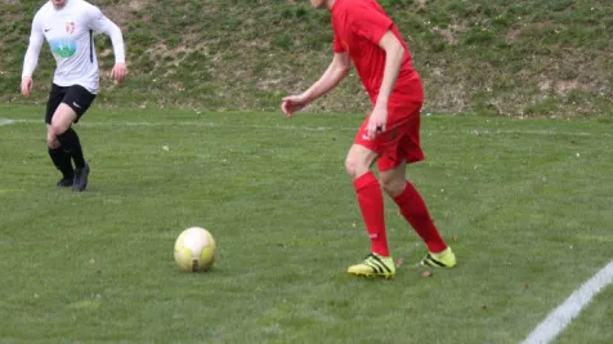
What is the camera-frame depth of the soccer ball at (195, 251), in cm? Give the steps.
Edge pixels: (195, 226), (195, 272)
True size across the line of sight ≈ 29.7 cm
Size in pixels = 272 − 226 = 46 px
Focal length ≈ 2440 px
Depth = focal length × true size / size in pixels = 2440 × 29.7 / 46 = 1575.4 cm
